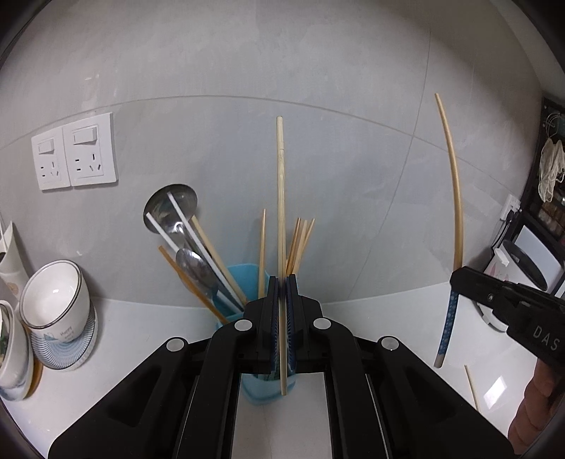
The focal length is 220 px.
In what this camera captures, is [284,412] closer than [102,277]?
Yes

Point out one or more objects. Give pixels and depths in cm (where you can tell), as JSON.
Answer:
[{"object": "metal spoon", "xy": [196, 268], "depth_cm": 21.8}, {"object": "pale plain chopstick", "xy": [281, 198]}, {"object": "ladle", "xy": [170, 212], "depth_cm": 20.4}]

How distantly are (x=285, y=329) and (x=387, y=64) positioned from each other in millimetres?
300

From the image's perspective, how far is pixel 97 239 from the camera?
24.4cm

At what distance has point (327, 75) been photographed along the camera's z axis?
0.618ft

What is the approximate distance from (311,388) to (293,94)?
391 mm

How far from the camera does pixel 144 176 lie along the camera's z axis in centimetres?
21.5

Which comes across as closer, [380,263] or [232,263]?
[232,263]

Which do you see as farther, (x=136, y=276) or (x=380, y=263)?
(x=380, y=263)

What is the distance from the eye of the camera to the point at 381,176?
27.2 centimetres

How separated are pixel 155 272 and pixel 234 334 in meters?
0.29

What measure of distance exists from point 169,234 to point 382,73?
0.31 m

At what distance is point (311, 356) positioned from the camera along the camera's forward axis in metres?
0.07

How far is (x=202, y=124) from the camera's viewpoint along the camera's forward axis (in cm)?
20.0

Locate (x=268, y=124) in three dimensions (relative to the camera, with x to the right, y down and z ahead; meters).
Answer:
(-0.013, -0.116, 0.213)

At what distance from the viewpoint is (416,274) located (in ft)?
1.42

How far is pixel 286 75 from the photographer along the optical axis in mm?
184

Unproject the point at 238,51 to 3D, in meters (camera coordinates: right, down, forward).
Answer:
(-0.043, -0.182, 0.161)
